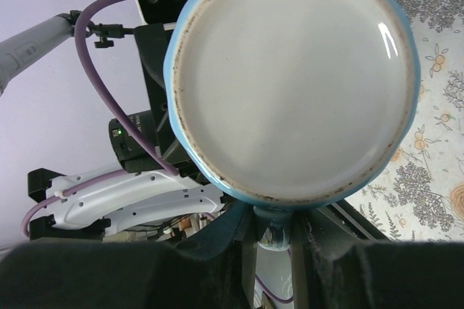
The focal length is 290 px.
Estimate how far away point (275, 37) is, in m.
0.09
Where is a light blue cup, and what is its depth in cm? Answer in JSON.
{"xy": [291, 70], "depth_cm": 9.6}
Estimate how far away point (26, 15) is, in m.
0.56
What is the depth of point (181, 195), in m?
0.49
